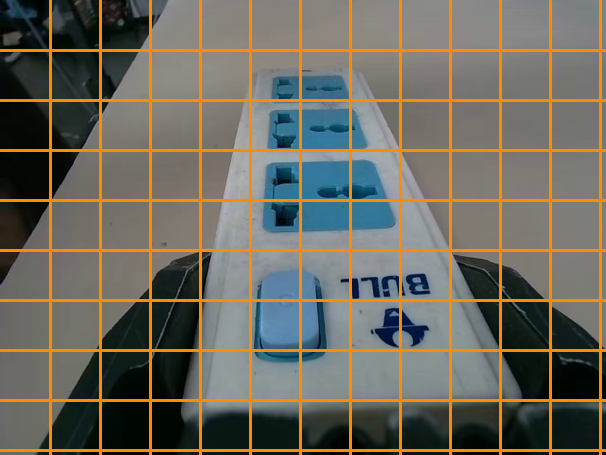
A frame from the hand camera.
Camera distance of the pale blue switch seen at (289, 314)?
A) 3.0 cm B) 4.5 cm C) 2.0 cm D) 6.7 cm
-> D
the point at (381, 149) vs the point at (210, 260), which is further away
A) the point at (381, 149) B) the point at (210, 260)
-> A
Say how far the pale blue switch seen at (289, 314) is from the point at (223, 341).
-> 1.3 cm
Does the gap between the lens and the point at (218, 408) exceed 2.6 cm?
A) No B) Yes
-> B
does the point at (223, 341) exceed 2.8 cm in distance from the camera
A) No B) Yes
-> B
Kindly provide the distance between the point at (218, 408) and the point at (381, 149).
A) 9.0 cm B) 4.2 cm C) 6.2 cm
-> A
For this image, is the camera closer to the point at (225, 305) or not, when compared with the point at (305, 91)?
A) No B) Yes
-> B
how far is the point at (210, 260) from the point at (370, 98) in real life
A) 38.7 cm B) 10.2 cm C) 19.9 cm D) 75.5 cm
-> B
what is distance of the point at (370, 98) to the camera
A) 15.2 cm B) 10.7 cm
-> A
